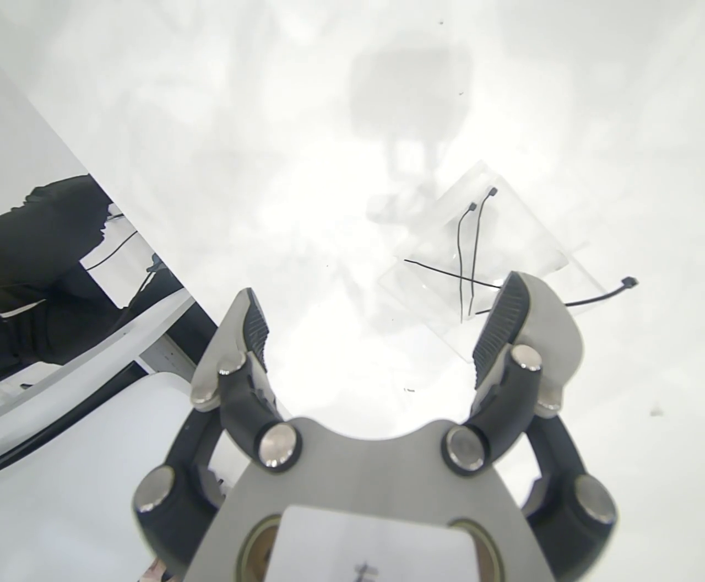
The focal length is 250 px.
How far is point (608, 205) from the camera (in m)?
0.15
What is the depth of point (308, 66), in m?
0.15
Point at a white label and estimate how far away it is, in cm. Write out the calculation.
Location: (319, 544)
Edges: (275, 543), (473, 543)
Span in pixels = 473 - 275 = 198 px
Physical span ~ 3.4 cm
Depth = focal length * physical span / span in pixels = 250 * 3.4 / 198 = 4.3 cm
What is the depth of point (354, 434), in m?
0.34
